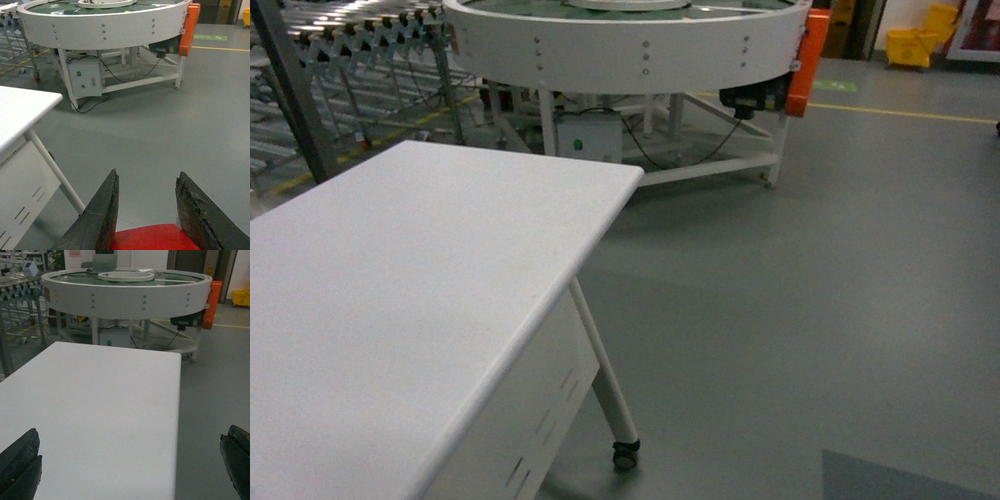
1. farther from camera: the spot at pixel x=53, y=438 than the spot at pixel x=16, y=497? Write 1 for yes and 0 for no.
1
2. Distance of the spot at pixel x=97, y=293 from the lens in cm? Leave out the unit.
164.6
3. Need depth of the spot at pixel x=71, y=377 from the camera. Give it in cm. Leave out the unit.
65.8
